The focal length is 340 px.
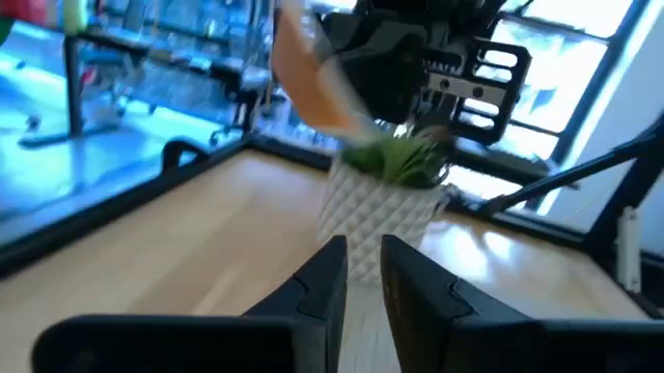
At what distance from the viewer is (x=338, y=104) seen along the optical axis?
0.573 feet

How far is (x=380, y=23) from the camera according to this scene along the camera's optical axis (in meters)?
0.218

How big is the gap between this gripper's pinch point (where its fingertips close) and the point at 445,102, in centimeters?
14.9

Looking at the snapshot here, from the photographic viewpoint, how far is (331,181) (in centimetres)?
38.9

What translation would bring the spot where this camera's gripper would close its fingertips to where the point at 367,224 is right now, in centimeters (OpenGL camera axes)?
(2.5, -1.8, -25.2)

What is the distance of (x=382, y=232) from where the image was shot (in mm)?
362

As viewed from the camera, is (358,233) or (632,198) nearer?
(358,233)

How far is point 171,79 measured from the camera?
11.098ft

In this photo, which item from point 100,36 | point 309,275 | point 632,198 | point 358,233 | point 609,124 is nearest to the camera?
point 309,275

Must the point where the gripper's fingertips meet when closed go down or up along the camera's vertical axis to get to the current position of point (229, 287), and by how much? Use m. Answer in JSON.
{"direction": "down", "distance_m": 0.078}

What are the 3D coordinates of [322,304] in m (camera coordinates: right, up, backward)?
(-0.002, -0.021, -0.061)

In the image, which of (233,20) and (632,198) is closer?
(632,198)

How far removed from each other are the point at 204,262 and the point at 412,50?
0.292 metres

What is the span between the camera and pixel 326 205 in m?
0.402

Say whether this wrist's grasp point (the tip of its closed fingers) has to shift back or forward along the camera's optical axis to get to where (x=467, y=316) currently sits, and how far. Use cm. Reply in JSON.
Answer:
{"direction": "back", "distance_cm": 5.3}

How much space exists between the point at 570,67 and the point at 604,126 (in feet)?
2.058

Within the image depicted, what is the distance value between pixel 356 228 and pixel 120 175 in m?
2.317

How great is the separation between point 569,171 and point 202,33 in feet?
11.429

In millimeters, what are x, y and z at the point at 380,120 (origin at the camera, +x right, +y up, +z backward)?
(28, 44, -211)

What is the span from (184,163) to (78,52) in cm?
269.4

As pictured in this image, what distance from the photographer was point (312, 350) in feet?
0.119

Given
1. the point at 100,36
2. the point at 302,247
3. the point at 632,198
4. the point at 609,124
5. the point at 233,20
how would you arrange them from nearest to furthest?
the point at 302,247, the point at 632,198, the point at 100,36, the point at 609,124, the point at 233,20

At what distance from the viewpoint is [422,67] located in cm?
20.8

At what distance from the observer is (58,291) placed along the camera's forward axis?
0.915ft

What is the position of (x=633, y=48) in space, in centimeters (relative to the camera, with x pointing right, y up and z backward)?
(240.2, 114.2, -267.9)

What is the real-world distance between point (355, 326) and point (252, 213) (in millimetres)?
225

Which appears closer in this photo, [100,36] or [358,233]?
[358,233]
